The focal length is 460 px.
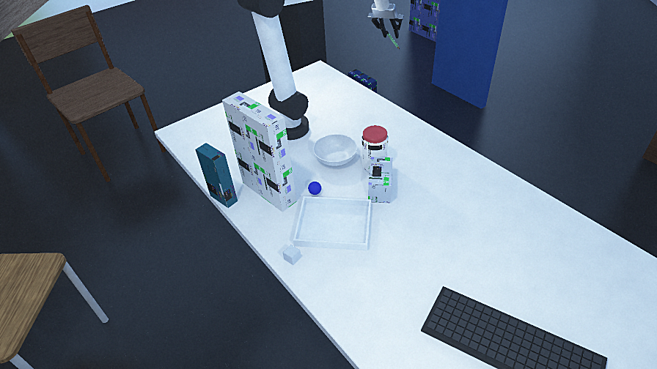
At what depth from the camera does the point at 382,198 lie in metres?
1.318

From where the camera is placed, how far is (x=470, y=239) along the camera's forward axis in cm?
121.7

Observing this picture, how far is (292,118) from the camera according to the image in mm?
1511

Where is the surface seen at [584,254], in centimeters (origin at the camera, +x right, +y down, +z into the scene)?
(64.4, 17.7, 116.1)

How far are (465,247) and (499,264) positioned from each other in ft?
0.303

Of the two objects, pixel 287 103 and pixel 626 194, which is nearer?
pixel 287 103

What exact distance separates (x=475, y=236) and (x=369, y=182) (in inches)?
12.48

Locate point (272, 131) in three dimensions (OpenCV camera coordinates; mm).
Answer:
(-139, -132, 1141)

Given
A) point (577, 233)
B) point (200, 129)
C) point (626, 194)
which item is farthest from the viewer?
point (626, 194)

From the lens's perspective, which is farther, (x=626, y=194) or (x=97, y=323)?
(x=626, y=194)

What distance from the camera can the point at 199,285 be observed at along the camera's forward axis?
7.225ft

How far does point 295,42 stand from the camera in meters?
2.826

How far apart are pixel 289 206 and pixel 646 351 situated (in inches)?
35.95

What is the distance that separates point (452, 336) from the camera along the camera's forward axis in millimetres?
1003

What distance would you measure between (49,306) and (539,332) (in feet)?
6.994

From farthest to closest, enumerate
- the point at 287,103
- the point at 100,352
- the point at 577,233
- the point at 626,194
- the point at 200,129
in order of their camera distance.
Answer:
the point at 626,194, the point at 100,352, the point at 200,129, the point at 287,103, the point at 577,233

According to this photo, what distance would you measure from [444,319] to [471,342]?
7.3 cm

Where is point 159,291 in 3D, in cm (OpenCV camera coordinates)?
(-80.3, 51.0, 218.8)

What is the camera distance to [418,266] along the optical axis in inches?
45.81

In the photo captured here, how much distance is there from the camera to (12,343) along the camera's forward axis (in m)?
1.521

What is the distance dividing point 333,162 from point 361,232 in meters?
0.266

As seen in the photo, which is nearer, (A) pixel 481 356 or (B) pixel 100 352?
(A) pixel 481 356

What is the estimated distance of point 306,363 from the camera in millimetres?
1890
